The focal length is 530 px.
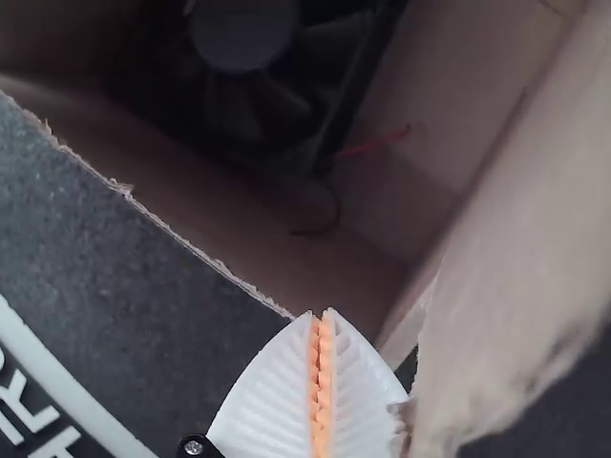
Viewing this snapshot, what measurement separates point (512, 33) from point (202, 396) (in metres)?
0.209

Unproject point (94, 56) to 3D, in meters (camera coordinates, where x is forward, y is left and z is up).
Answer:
(0.194, 0.093, 0.079)

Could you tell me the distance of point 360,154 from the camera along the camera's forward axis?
0.641ft

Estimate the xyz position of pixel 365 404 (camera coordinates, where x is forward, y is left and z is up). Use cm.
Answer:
(10.9, -1.1, -3.6)

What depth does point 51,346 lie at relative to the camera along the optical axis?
0.265m

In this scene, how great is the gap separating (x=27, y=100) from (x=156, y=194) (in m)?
0.059

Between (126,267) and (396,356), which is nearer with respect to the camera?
(396,356)

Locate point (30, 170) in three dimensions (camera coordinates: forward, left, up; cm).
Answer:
(24.6, 15.5, 3.8)

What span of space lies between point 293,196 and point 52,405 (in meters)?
0.217

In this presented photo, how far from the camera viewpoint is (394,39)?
18.4cm

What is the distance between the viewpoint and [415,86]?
18.5cm

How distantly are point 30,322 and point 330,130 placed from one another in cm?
21.6

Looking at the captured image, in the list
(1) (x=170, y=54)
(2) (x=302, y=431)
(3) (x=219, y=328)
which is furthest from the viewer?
(3) (x=219, y=328)

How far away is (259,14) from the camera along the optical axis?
0.548ft

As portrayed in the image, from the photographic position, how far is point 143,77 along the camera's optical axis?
0.658 feet

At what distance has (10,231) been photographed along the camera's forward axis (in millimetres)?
260

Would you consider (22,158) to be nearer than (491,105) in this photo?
No

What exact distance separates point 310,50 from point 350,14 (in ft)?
0.063

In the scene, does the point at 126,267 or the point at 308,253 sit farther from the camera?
the point at 126,267

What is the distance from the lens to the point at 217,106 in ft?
0.641

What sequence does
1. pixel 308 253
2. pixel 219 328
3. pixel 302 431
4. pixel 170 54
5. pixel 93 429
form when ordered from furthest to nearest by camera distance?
pixel 93 429 > pixel 219 328 > pixel 170 54 > pixel 308 253 > pixel 302 431

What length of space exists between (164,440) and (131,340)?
5.9cm

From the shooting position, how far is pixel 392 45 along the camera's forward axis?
0.605 ft
